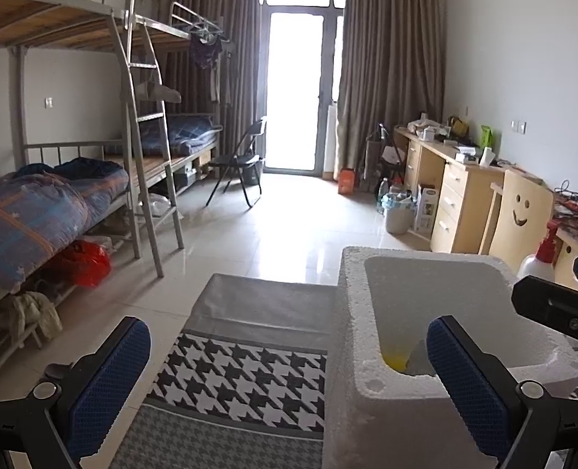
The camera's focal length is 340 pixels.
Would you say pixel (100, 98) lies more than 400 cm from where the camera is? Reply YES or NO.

NO

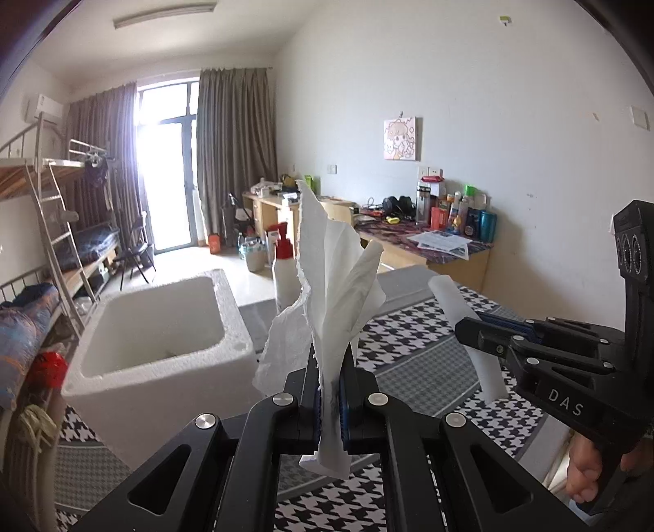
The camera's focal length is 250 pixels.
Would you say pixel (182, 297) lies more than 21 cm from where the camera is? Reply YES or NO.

YES

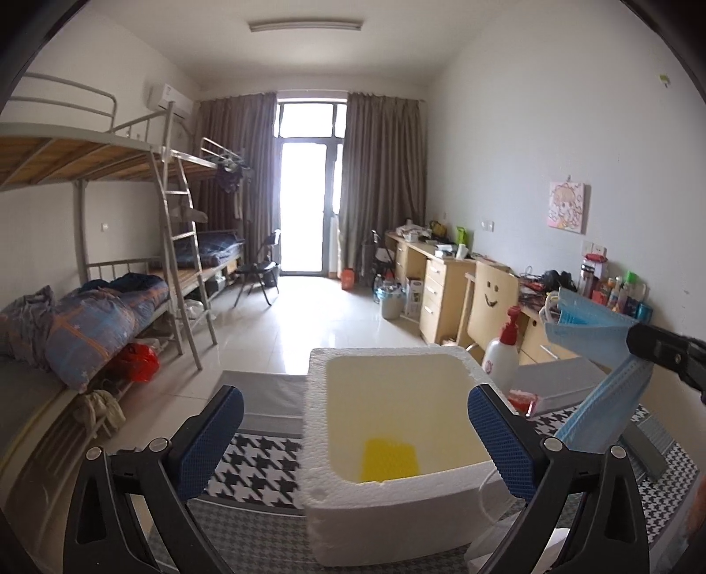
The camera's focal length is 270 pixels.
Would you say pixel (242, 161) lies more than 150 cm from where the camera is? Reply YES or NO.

YES

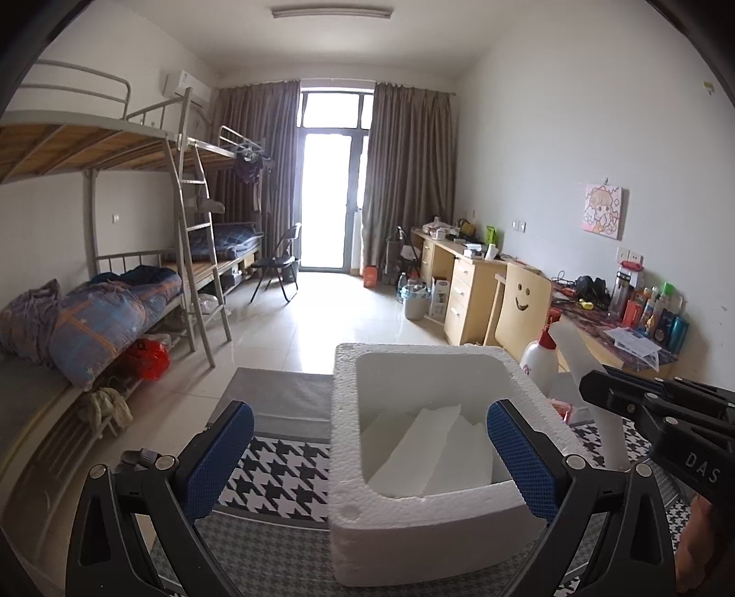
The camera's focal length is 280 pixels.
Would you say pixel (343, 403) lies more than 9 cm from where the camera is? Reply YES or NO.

YES

